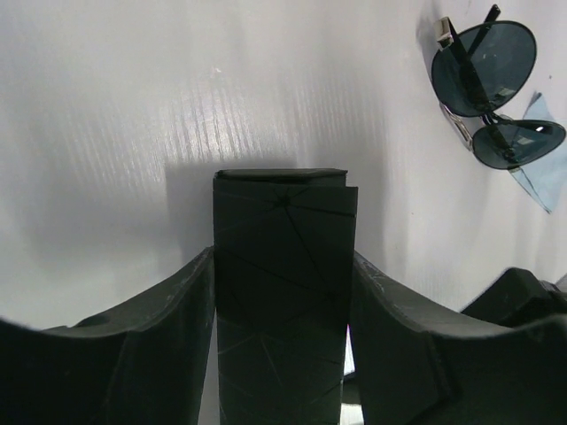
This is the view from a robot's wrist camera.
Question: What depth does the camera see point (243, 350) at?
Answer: 15.0 centimetres

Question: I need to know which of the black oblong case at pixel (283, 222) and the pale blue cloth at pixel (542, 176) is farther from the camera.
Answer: The pale blue cloth

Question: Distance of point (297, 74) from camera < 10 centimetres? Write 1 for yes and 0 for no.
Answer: 0

